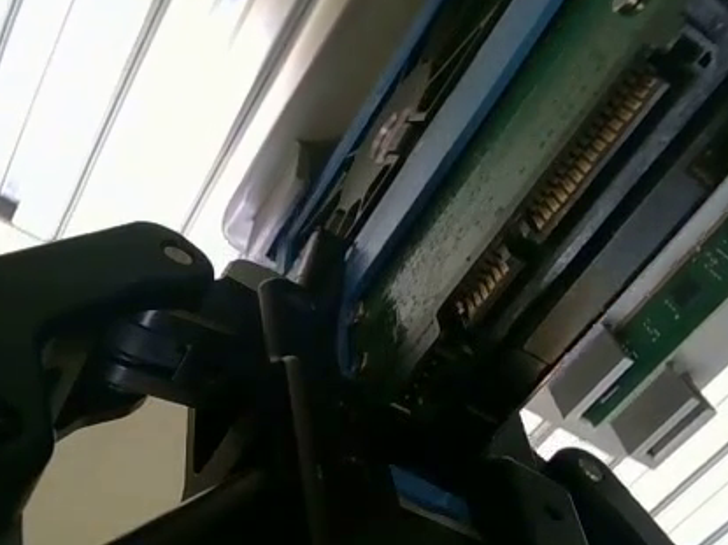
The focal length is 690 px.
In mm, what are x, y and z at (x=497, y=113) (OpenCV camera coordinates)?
(21, -25, 114)

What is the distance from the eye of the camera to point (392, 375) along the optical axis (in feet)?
0.35

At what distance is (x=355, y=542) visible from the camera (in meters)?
0.07

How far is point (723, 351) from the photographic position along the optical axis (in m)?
0.28

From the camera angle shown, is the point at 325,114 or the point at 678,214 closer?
the point at 678,214

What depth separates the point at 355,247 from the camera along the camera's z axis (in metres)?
0.14

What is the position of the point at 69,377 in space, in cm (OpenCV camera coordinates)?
(-3.8, 1.4, 8.7)

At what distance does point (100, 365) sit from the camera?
0.310 feet

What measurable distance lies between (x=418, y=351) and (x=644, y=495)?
276 millimetres

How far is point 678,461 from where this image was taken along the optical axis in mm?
321

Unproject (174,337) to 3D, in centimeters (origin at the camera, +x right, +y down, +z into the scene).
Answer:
(-2.7, 0.9, 9.7)

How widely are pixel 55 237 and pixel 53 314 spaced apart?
0.644ft

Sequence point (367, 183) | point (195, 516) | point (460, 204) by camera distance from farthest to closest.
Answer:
point (367, 183), point (460, 204), point (195, 516)

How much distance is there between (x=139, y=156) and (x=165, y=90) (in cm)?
2.6

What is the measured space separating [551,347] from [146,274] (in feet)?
0.19

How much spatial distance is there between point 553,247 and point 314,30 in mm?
162

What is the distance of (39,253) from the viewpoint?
3.52 inches

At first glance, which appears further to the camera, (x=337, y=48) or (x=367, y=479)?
(x=337, y=48)

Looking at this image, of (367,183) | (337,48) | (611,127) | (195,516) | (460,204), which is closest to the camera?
(195,516)

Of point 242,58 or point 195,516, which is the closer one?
point 195,516

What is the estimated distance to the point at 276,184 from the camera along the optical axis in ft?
0.82

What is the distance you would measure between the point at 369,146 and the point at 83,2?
118 millimetres

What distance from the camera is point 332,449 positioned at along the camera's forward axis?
0.263 feet
